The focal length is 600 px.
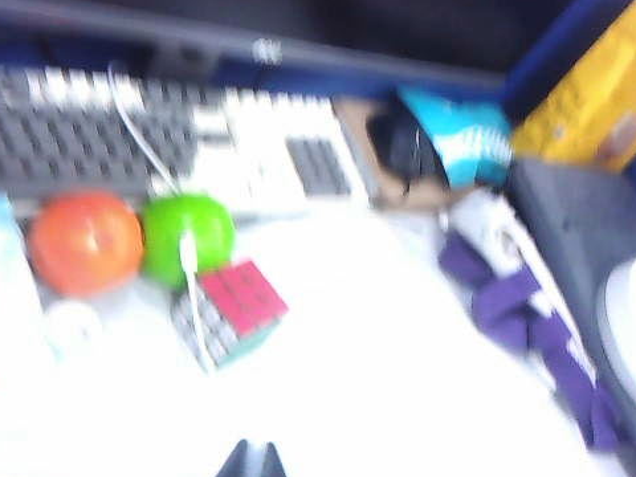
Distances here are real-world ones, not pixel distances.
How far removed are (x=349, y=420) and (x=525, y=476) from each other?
182 millimetres

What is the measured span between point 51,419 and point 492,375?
0.41 meters

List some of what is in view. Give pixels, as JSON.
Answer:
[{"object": "cable", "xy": [187, 268]}]

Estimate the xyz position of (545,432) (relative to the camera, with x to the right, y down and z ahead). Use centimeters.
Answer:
(22.2, 18.9, 60.2)

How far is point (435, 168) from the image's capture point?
2.473ft

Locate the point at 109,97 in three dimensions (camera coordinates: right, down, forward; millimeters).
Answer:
(-184, -125, 525)

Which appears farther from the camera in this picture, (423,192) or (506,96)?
(506,96)

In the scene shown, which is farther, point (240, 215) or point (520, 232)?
point (520, 232)

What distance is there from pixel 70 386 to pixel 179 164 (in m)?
0.23

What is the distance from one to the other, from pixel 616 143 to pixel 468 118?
0.718ft

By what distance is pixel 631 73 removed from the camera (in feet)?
2.47

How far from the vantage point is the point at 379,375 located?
0.53m

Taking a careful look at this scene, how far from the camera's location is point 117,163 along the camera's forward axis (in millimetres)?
494

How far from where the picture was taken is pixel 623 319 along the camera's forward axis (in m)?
0.62

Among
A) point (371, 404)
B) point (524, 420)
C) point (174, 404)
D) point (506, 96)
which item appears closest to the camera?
point (174, 404)

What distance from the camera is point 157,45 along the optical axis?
1.771ft

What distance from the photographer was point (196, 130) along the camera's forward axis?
561 mm

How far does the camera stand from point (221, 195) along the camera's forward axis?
541 millimetres
